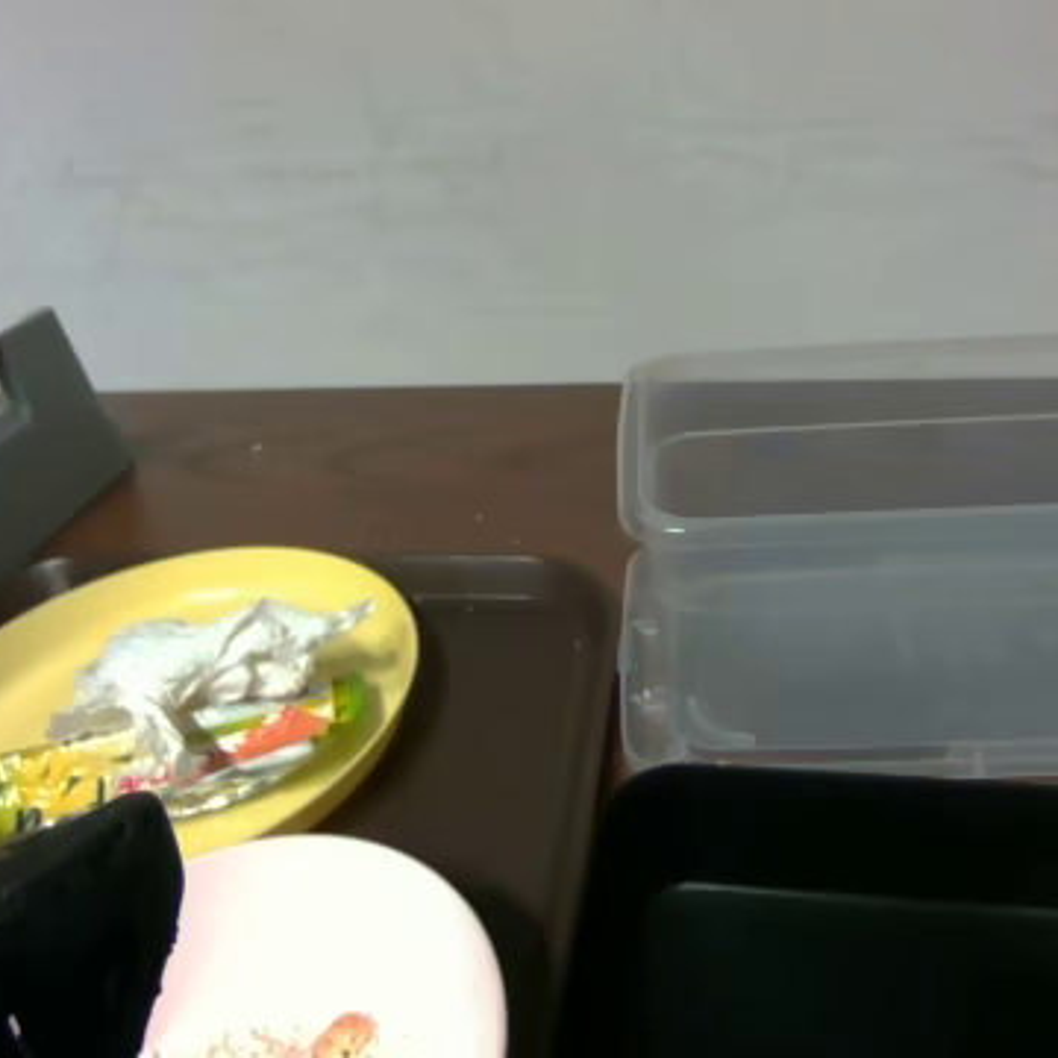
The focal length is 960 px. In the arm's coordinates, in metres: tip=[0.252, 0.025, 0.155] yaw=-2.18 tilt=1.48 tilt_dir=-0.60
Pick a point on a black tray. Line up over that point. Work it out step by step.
Black tray: pixel (830, 912)
Going straight down, the gripper lands: below the image
Error right in the image ~ 0.044 m
Error up in the image ~ 0.119 m
Image right, in the arm's axes = (cos(yaw), sin(yaw)) = (cos(-2.18), sin(-2.18)) = (-0.572, -0.820)
Image up, in the arm's axes = (-sin(yaw), cos(yaw)) = (0.820, -0.572)
Move = error right * image right + error up * image up = 0.044 * (-0.572, -0.820) + 0.119 * (0.820, -0.572) = (0.072, -0.104) m
Target = tip + move = (0.252, 0.025) + (0.072, -0.104) = (0.324, -0.079) m
Distance to move = sqrt(0.072**2 + (-0.104)**2) = 0.126 m
Lined up before moving (within 0.02 m)? 0.126 >= 0.02, so no
